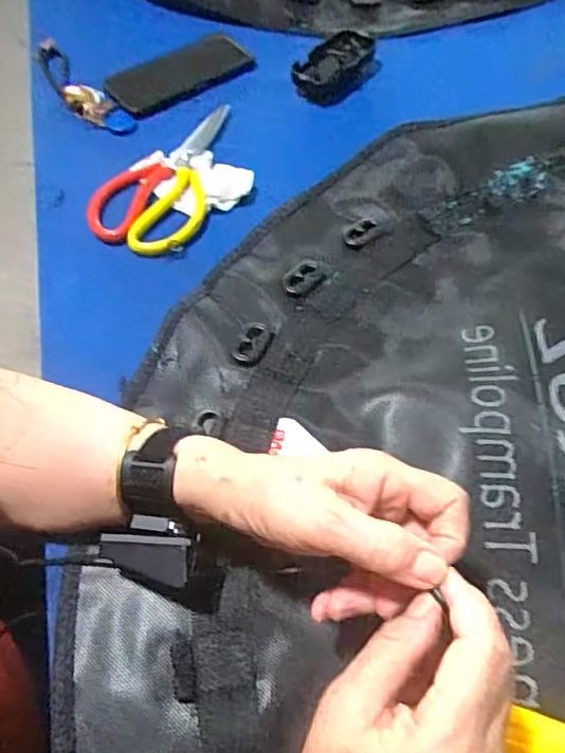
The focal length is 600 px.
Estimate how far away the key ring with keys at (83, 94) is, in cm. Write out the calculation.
Opposite edges: (37, 46), (128, 134)
Actual size: about 14.2 cm
Size in pixels = sqrt((128 - 37)^2 + (134 - 46)^2) = 127 px
Depth = focal length * actual size / size in pixels = 600 * 14.2 / 127 = 67.1 cm
